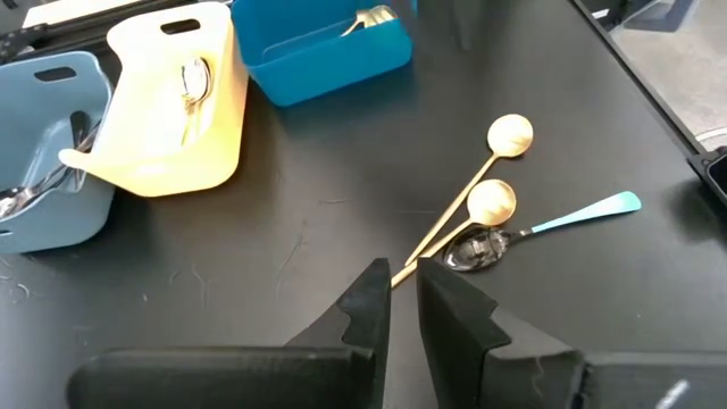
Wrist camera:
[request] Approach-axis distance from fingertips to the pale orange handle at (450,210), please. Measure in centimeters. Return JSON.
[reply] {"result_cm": 20.8}
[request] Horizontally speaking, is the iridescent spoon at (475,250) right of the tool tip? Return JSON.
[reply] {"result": true}
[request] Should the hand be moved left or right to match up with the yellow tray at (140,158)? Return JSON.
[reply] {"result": "left"}
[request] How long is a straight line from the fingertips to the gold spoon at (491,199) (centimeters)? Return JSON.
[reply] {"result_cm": 22.0}
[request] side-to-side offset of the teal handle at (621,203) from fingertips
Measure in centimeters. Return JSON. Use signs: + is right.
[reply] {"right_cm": 20.0}
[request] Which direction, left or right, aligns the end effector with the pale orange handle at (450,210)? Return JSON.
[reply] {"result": "right"}
